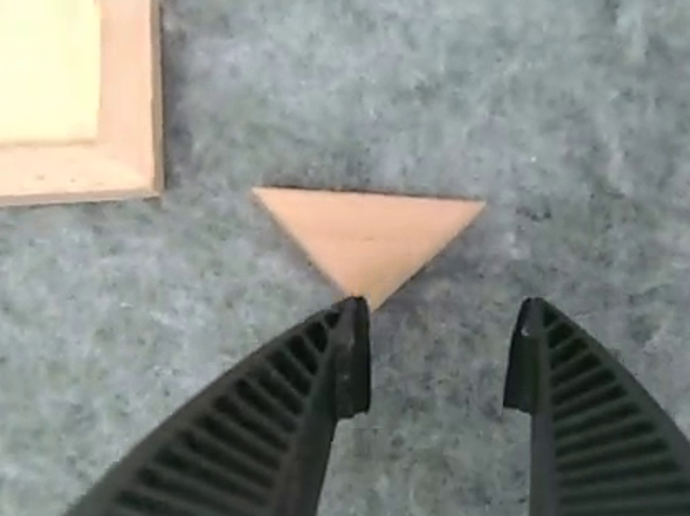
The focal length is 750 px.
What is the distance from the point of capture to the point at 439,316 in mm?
160

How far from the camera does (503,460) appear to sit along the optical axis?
156mm

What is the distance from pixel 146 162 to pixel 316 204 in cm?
3.4

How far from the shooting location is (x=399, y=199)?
0.508 ft

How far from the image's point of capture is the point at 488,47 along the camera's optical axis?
6.65 inches

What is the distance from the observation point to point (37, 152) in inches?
5.90

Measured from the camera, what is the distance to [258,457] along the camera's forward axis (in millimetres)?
97

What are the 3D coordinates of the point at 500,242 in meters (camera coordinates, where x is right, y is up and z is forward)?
(0.034, 0.003, 0.163)

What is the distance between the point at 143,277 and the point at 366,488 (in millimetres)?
62

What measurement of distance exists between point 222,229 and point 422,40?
6.2cm

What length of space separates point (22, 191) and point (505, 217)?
0.322 ft

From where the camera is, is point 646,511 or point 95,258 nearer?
point 646,511

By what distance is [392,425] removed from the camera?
0.16 meters

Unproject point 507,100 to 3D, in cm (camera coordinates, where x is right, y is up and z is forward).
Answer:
(3.7, 3.6, 16.7)

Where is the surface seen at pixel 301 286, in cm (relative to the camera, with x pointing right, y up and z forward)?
(-0.9, -0.6, 15.9)

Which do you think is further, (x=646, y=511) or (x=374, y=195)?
(x=374, y=195)

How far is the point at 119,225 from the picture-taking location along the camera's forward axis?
6.21 inches

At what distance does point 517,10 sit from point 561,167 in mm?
39

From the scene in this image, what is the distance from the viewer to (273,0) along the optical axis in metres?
0.17

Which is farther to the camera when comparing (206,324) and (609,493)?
(206,324)
